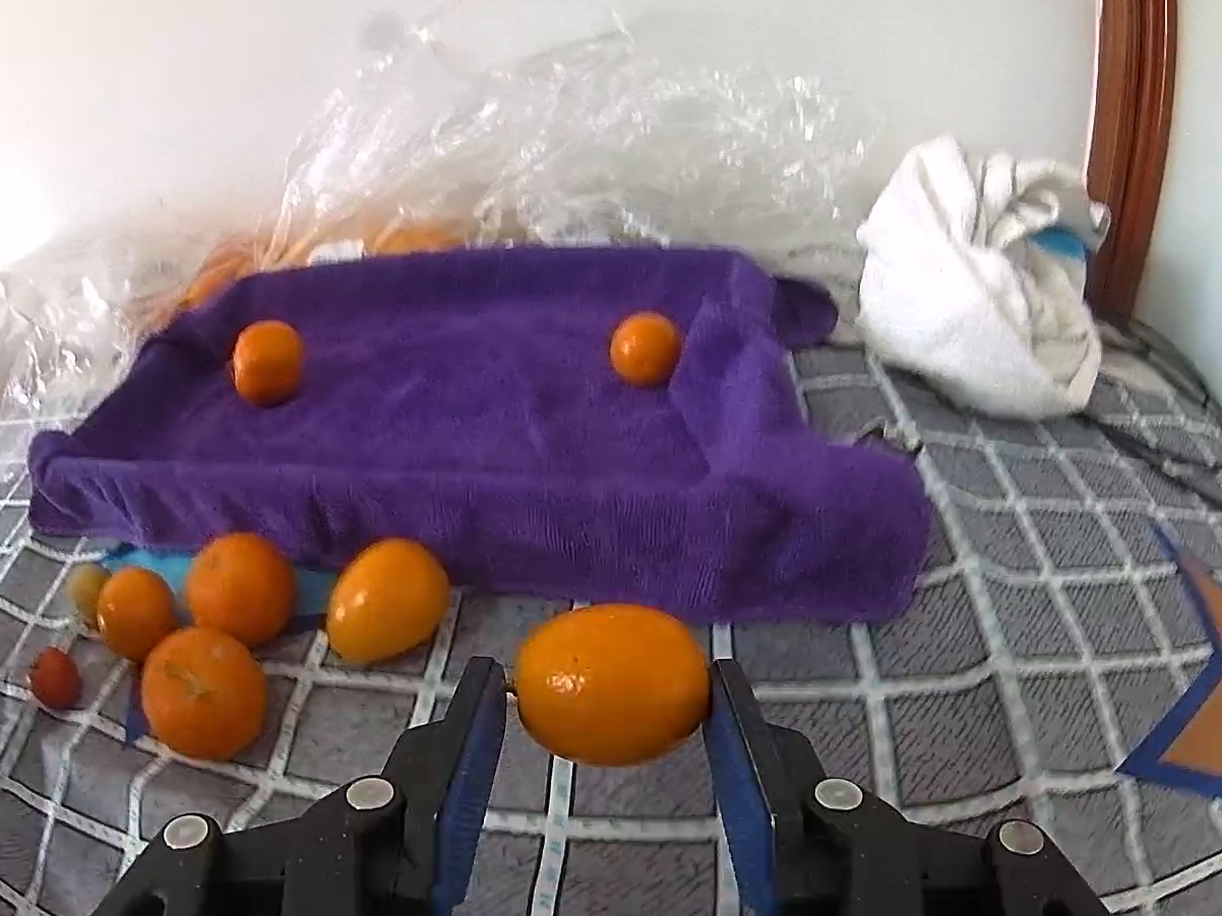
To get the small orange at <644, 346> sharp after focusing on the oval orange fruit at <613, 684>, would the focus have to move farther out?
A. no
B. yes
B. yes
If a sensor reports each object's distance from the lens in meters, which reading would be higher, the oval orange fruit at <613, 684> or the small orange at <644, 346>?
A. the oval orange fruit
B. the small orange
B. the small orange
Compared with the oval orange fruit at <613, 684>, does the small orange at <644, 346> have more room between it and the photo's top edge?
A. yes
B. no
B. no
